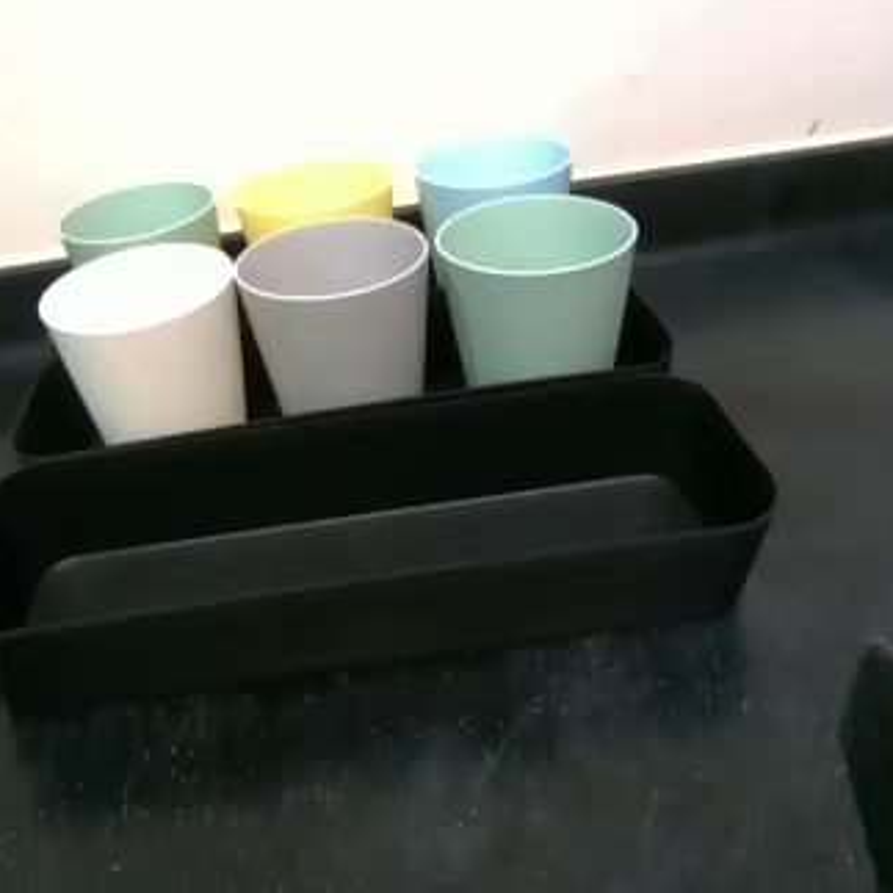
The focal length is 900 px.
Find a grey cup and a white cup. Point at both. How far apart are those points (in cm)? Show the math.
Grey cup: pixel (341, 322), depth ≈ 33.3 cm
White cup: pixel (156, 335), depth ≈ 33.0 cm
Difference in the image plane ≈ 6.8 cm
Depth difference = 33.3 - 33.0 = 0.3 cm
Straight-line distance = √(difference in the image plane² + depth difference²) = √(6.8² + 0.3²) = 6.8 cm
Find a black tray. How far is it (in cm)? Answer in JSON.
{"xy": [266, 620], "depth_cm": 27.1}
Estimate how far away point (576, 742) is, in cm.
25.8
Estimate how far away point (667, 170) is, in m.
0.513
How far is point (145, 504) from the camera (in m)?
0.344
